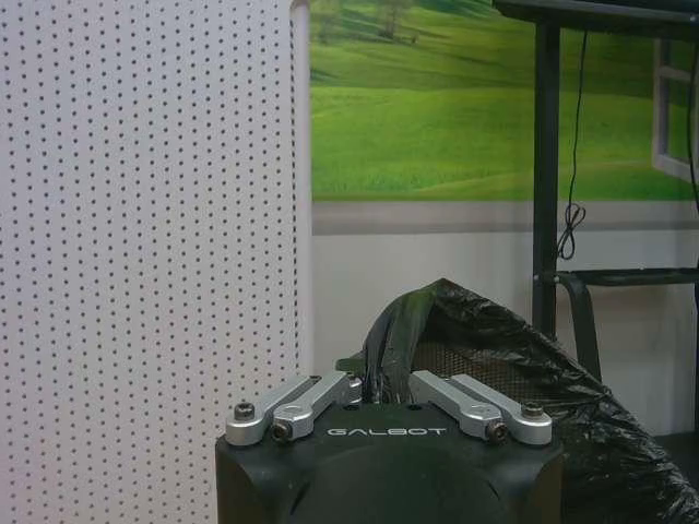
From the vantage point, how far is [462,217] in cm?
116.0

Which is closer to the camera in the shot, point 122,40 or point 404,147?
point 122,40

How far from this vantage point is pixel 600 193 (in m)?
1.225

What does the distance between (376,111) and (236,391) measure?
81.4cm

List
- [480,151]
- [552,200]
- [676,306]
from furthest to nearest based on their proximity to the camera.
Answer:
[676,306] > [480,151] > [552,200]

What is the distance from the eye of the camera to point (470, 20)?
1.136m

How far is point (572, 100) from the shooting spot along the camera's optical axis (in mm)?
1196

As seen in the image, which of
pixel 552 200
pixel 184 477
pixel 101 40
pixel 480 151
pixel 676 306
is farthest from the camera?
pixel 676 306

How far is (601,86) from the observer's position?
120.8 cm

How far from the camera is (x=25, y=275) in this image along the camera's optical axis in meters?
0.509

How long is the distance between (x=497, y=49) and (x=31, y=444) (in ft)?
4.229

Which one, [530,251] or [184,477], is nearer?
[184,477]

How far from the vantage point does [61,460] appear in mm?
527

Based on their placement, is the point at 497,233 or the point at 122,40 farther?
the point at 497,233

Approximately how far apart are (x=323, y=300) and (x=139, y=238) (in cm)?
61.9

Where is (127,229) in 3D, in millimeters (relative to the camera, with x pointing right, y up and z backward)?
(-275, 47, -527)

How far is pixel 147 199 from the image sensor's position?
0.530 metres

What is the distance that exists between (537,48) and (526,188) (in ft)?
1.144

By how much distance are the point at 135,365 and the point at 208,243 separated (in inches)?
6.93

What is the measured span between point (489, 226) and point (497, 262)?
0.334 ft

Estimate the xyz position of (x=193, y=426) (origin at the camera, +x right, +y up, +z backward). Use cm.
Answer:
(-20.2, -20.4, -55.2)

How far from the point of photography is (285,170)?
1.835ft

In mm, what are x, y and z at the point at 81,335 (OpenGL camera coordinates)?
(-329, -83, -523)
